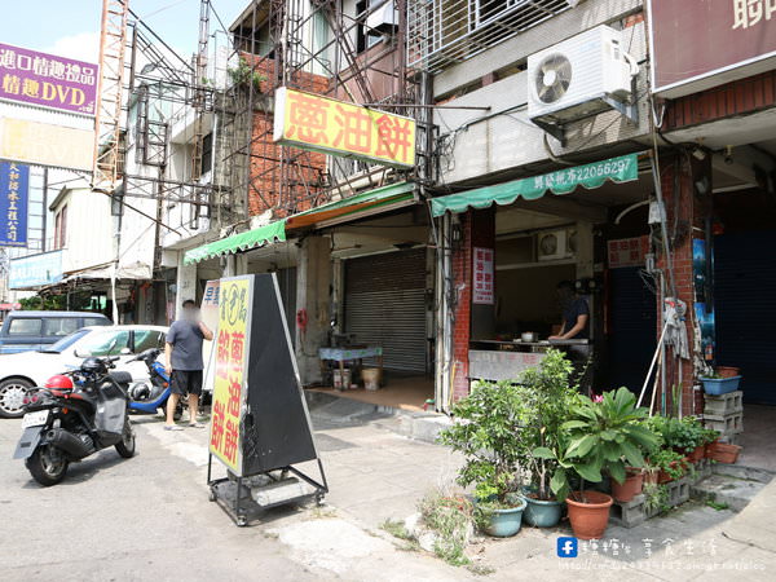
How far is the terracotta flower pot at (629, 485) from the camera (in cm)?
435.2
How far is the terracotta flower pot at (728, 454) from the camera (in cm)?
537.5
